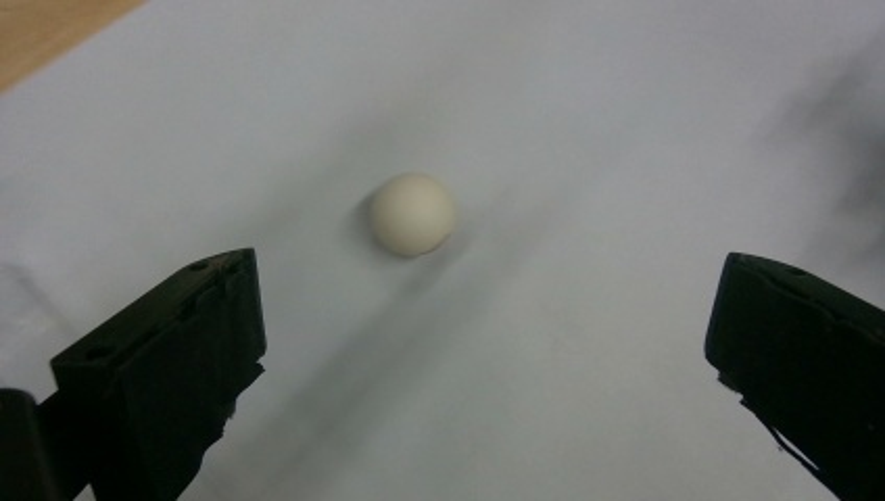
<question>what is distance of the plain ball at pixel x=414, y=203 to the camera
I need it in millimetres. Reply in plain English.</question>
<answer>The distance between the lens and the plain ball at pixel x=414, y=203 is 204 mm.</answer>
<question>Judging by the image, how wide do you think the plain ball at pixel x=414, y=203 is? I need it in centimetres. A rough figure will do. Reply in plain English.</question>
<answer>Measured across, the plain ball at pixel x=414, y=203 comes to 4 cm.</answer>
